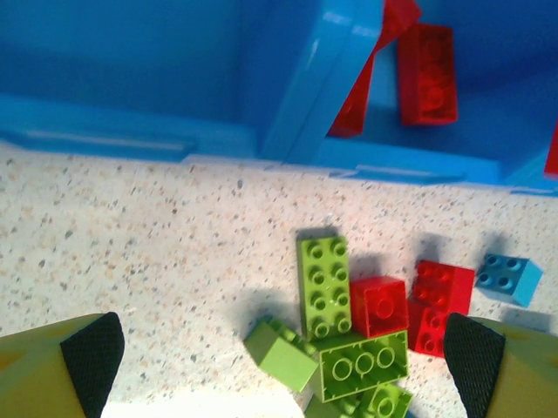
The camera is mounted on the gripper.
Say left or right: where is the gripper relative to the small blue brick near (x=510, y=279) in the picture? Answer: left
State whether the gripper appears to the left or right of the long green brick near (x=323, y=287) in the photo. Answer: left
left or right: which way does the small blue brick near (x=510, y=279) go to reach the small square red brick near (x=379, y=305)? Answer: left
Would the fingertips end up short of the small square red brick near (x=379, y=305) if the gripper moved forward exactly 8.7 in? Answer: no
